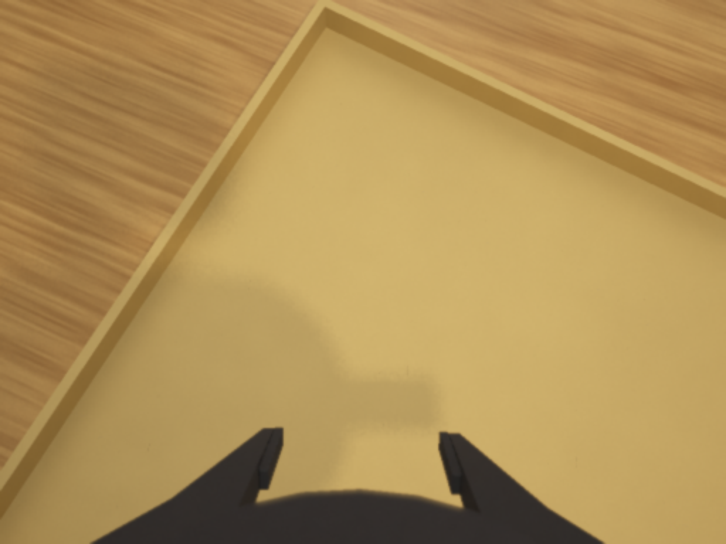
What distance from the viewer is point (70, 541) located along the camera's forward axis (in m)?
0.16

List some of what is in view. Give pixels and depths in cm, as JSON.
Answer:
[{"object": "tray", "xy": [406, 309], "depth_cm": 18.5}]

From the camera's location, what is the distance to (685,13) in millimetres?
221

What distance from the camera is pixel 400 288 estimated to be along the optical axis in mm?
186

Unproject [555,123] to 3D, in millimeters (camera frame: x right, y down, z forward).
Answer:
(68, -53, 195)

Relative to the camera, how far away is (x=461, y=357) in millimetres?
181

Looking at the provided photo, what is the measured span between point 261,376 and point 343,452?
3.6cm

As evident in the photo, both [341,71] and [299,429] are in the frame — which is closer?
[299,429]

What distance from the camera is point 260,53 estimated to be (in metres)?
0.21

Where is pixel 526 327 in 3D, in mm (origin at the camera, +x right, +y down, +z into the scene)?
(55, 19, 184)

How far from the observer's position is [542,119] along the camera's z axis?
19.7cm

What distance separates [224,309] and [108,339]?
0.04 m

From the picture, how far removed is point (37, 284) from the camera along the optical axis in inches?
7.36

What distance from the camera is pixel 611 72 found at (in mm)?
213

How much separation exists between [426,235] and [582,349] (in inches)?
2.52

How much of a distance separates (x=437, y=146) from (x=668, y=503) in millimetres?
139

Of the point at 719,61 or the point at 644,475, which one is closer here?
the point at 644,475

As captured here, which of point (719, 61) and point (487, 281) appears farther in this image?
point (719, 61)
